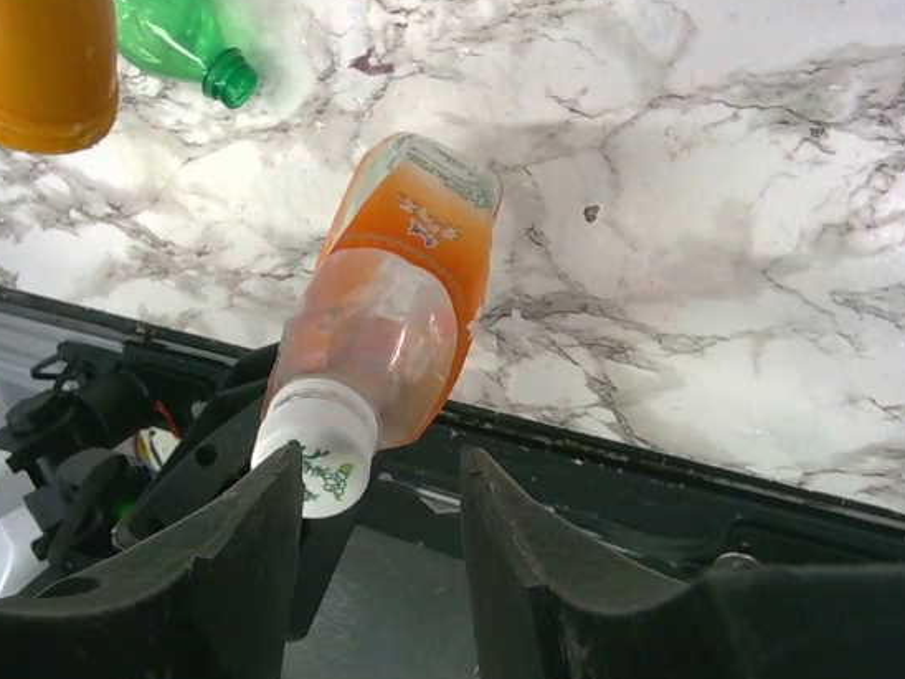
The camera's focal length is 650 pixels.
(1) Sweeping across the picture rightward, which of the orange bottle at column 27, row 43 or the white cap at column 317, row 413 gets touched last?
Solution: the white cap
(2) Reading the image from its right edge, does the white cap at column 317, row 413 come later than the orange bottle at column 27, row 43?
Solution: no
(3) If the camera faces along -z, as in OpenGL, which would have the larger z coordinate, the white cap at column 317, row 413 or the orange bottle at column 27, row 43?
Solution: the orange bottle
